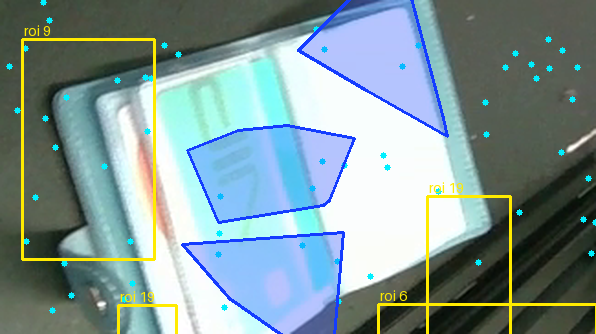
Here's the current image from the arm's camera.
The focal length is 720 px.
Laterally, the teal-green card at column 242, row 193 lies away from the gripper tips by 2.1 cm left.
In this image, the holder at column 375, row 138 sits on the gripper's right.
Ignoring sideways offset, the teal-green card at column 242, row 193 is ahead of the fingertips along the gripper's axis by 12.4 cm.
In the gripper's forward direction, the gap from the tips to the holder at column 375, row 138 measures 16.9 cm.
